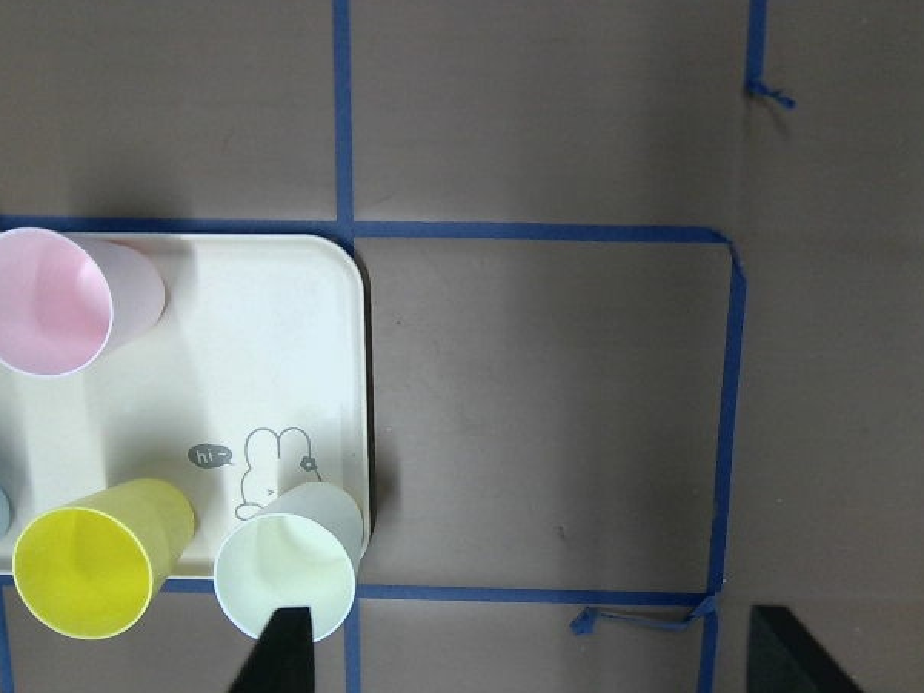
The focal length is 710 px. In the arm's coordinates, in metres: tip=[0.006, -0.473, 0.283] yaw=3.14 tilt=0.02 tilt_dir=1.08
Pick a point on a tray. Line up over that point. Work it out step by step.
Tray: pixel (237, 401)
Going straight down, the gripper lands at: (509, 396)
Error right in the picture ≈ -0.172 m
Error up in the picture ≈ 0.000 m
Picture right, in the arm's axes = (cos(yaw), sin(yaw)) = (cos(3.14), sin(3.14)) = (-1.000, 0.002)
Picture up, in the arm's axes = (-sin(yaw), cos(yaw)) = (-0.002, -1.000)
Move = error right × picture right + error up × picture up = -0.172 × (-1.000, 0.002) + 0.000 × (-0.002, -1.000) = (0.172, 0.000) m
Goal = tip + move = (0.006, -0.473) + (0.172, 0.000) = (0.178, -0.473) m
Distance to move = √(0.172² + 0.000²) = 0.172 m
Lined up before moving (within 0.02 m)? 0.172 ≥ 0.02, so no
